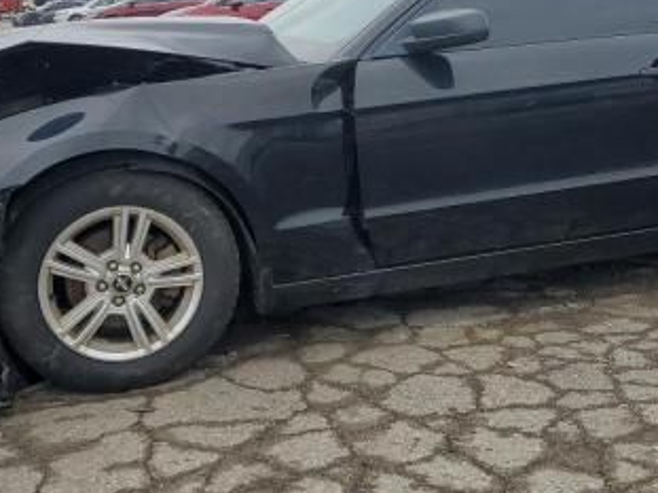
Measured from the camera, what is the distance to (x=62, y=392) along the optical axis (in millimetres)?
3421

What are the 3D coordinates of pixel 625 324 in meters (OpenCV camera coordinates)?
(1.11, 0.29, 3.83)

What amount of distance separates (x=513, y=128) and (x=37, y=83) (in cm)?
164

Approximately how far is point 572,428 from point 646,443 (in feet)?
0.71

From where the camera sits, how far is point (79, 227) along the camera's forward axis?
327cm

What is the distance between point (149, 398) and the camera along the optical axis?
3.36 metres

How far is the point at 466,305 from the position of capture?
4.10 m

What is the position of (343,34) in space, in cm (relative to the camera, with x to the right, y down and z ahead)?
(5, -77, 370)

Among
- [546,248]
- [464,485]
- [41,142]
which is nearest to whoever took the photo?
[464,485]

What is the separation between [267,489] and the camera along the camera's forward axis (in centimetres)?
272

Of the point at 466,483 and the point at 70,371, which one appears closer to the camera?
the point at 466,483

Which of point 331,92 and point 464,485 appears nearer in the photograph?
point 464,485

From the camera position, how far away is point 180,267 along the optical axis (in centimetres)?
340

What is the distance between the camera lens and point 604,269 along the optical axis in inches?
177

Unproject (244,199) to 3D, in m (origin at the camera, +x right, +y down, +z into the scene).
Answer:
(-0.28, -0.16, 3.44)

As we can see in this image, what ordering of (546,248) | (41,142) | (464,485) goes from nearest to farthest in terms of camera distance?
(464,485) → (41,142) → (546,248)

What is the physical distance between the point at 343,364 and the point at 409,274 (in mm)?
401

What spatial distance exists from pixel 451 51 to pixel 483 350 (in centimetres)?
106

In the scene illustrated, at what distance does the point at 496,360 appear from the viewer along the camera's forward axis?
11.6 ft

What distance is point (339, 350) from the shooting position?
3.70 metres

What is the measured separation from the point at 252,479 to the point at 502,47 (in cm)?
183

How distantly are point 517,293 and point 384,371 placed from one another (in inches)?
38.5
